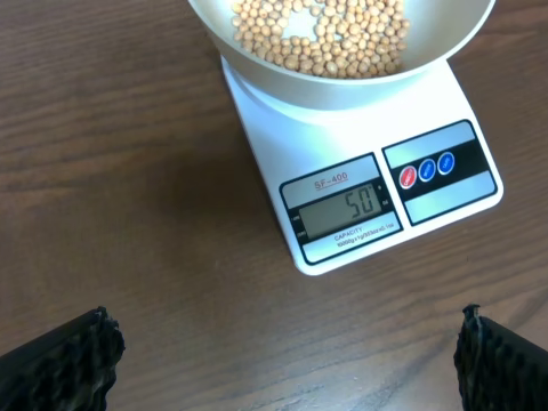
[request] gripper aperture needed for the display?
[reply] In reality, the display is 2.0 centimetres wide.
